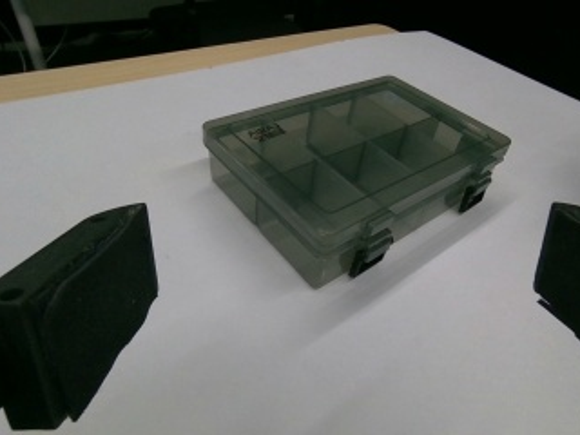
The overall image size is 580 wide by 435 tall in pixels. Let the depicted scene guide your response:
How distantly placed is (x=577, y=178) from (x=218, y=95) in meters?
0.360

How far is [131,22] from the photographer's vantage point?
5.152 feet

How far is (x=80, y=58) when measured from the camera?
167.7cm

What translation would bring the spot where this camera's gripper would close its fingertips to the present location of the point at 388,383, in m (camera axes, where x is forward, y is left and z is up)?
(0.086, -0.032, -0.079)

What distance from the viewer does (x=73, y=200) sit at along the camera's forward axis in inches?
10.74

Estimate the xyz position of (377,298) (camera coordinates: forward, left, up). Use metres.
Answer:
(0.236, -0.054, -0.049)

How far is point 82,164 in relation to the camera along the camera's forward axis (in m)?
0.302

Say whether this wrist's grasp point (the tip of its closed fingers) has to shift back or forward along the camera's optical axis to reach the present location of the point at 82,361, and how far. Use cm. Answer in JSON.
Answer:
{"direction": "back", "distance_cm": 4.2}

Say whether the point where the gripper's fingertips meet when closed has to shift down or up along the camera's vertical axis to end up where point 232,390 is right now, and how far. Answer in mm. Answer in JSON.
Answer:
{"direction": "down", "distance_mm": 76}

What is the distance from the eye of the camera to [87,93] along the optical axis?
37.6cm

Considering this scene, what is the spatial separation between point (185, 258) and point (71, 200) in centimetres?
9.4

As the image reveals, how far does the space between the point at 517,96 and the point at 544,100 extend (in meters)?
0.038

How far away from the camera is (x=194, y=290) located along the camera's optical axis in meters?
0.229

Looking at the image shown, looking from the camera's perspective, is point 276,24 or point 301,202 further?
point 276,24

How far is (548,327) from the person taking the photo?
0.230m

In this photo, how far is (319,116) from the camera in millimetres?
319

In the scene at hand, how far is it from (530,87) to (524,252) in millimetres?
344

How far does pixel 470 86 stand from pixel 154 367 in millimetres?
479

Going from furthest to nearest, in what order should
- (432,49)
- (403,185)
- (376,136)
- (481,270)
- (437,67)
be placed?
(432,49)
(437,67)
(376,136)
(481,270)
(403,185)

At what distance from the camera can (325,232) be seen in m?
0.203

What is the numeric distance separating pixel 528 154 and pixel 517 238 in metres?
0.137

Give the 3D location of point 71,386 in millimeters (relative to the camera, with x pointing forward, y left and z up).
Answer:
(66, 35, -28)

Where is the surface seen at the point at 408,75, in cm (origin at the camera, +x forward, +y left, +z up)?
(48.5, -15.1, 18.0)

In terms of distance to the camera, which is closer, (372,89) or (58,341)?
(58,341)

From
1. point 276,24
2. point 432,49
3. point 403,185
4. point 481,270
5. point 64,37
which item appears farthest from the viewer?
point 64,37

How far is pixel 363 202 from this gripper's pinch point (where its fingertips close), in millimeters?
115
